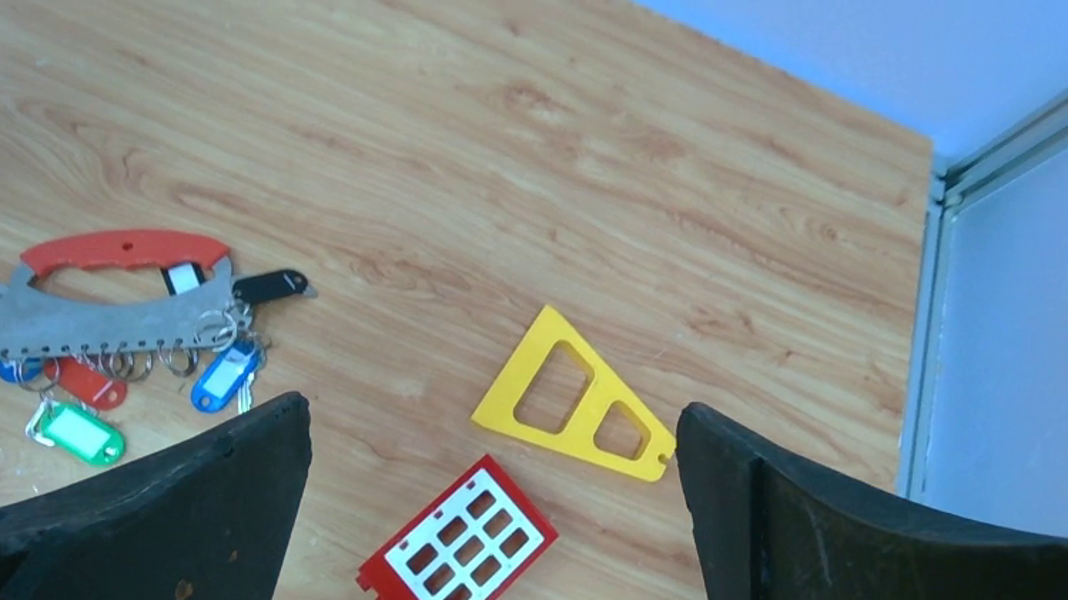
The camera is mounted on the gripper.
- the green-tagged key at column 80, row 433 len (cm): 5.4
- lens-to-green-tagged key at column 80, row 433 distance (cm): 34.6
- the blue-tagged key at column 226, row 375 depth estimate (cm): 37.1
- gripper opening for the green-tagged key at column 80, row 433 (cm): 2.5
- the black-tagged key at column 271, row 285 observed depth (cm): 38.7
